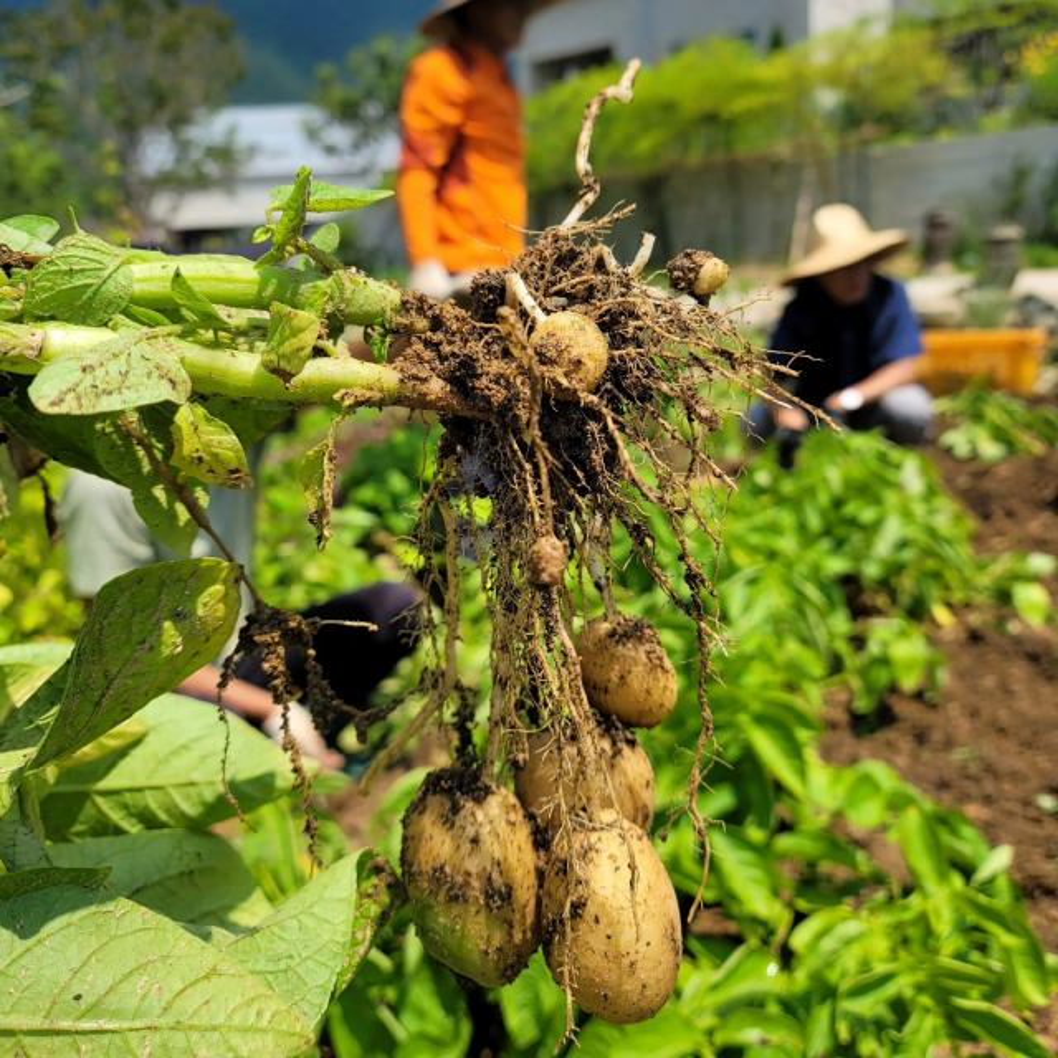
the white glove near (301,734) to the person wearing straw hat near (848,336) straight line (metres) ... 2.27
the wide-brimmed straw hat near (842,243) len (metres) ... 0.37
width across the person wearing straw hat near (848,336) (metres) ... 0.44
